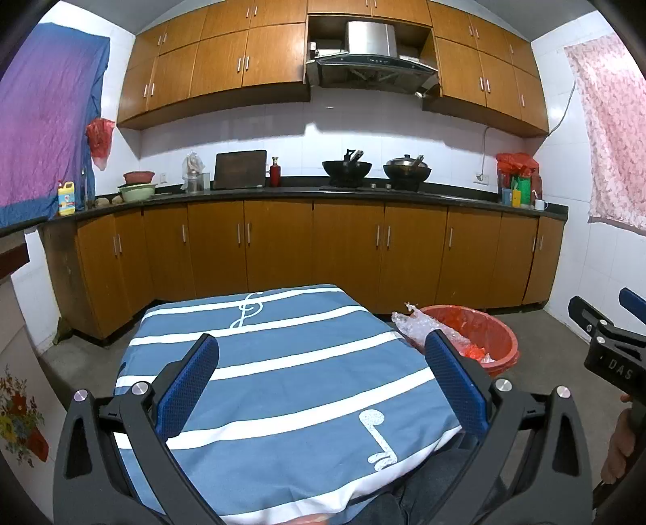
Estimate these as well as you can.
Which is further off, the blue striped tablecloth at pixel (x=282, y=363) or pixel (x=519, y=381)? pixel (x=519, y=381)
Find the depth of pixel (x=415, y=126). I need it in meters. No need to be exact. 1.62 m
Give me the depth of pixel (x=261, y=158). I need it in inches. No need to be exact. 67 in
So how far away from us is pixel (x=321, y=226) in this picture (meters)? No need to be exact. 1.31 m
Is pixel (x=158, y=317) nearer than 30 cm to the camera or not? nope
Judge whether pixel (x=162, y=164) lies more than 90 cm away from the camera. yep
